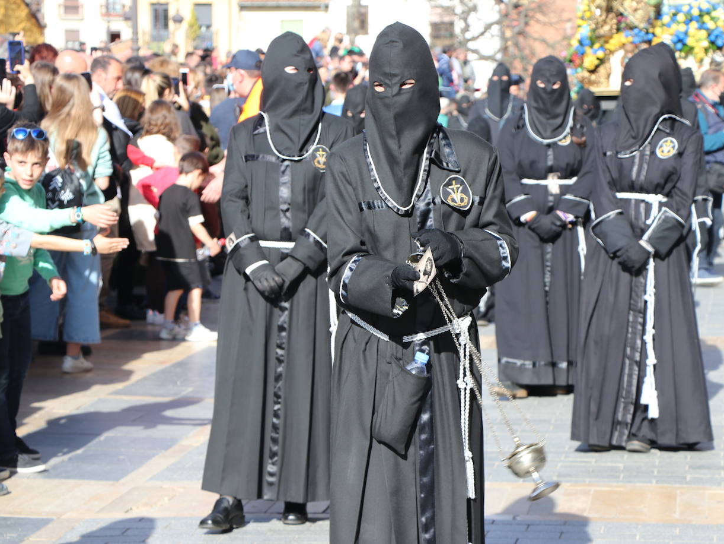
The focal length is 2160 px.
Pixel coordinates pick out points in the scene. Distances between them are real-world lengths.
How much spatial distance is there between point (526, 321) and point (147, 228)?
493 centimetres

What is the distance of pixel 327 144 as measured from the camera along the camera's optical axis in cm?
1067

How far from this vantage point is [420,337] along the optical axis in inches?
294

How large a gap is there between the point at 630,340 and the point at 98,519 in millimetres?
3778

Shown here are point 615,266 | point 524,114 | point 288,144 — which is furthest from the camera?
point 524,114

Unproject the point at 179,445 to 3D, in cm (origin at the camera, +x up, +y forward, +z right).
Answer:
(-108, 1350, -114)

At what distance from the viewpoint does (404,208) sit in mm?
7403

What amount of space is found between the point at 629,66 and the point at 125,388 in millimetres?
5171

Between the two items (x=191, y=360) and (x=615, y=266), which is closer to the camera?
(x=615, y=266)

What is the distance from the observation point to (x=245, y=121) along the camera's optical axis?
10924 millimetres

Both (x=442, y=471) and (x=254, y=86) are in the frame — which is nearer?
(x=442, y=471)

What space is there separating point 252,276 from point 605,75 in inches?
677

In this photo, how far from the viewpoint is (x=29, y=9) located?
35754 mm

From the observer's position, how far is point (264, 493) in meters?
10.5

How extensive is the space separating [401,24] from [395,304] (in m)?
1.04

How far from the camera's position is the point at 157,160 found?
67.3 ft

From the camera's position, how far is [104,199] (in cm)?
1711

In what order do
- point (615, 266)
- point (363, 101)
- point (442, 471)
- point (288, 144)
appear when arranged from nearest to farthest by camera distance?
1. point (442, 471)
2. point (288, 144)
3. point (615, 266)
4. point (363, 101)

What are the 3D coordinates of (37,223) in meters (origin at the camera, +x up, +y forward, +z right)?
(0.28, 12.35, -1.85)

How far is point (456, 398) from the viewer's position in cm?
755

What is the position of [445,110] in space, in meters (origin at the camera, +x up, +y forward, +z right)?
(1.89, 25.28, 0.98)

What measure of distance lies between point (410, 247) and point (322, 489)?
10.5 feet

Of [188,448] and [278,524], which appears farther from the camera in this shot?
[188,448]
